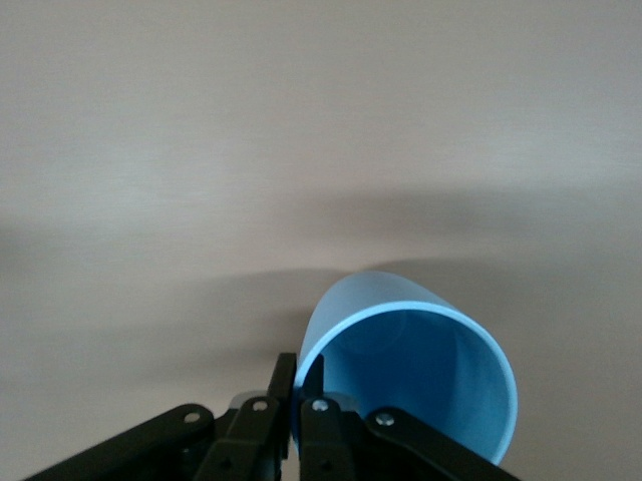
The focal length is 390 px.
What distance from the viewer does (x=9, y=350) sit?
0.244 metres

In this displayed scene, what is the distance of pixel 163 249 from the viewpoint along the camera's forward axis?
24.1 centimetres

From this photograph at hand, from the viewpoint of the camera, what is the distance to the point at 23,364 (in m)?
0.246

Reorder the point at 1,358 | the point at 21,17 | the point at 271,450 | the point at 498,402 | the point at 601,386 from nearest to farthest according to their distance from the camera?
the point at 271,450
the point at 498,402
the point at 21,17
the point at 1,358
the point at 601,386

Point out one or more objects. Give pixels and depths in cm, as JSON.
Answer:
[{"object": "cup", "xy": [406, 376], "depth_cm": 19.8}]

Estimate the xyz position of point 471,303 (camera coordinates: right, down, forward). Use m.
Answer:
(0.097, 0.038, 0.255)

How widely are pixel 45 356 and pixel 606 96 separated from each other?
39.1 centimetres

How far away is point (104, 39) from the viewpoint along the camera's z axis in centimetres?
22.4

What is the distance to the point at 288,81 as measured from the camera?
0.232 metres

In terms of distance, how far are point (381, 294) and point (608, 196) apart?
0.198m

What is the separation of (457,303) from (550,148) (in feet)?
0.375

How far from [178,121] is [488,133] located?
7.49 inches

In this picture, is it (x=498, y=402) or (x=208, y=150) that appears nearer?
(x=498, y=402)

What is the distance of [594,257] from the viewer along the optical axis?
0.255 m

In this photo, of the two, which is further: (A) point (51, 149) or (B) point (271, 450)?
(A) point (51, 149)

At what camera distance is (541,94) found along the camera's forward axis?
0.240 m

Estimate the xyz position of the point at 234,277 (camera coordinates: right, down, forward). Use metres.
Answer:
(-0.057, 0.020, 0.245)

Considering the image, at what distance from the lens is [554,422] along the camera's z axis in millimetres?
269
